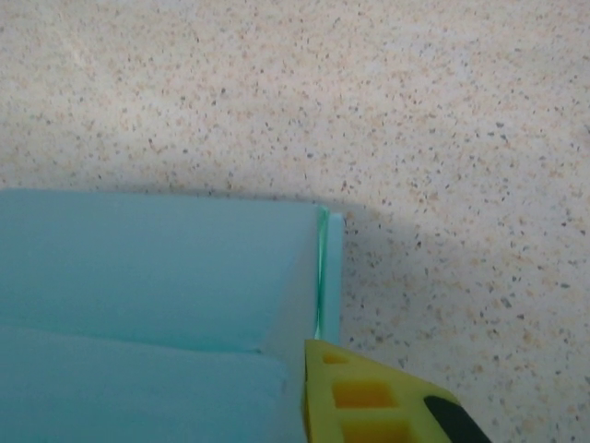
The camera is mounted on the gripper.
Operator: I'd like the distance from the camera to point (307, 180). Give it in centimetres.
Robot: 19.8 cm
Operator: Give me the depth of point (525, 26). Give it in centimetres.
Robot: 24.4 cm
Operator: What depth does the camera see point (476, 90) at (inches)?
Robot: 8.6 in
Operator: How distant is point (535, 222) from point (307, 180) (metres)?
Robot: 0.116 m
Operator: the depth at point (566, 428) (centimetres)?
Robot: 13.5 cm
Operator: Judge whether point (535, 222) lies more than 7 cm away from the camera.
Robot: yes
